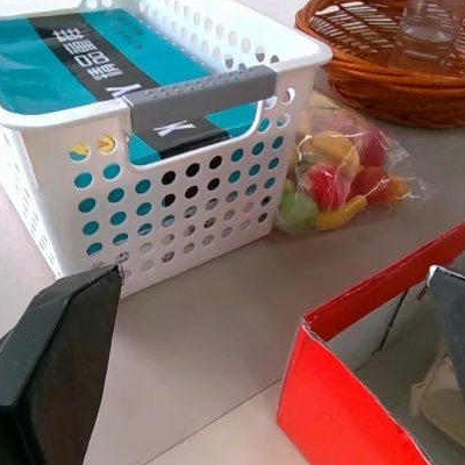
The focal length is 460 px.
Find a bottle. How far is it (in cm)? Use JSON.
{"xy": [434, 13], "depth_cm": 46.3}
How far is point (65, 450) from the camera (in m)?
0.070
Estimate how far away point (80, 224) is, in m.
0.218
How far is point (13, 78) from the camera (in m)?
0.291
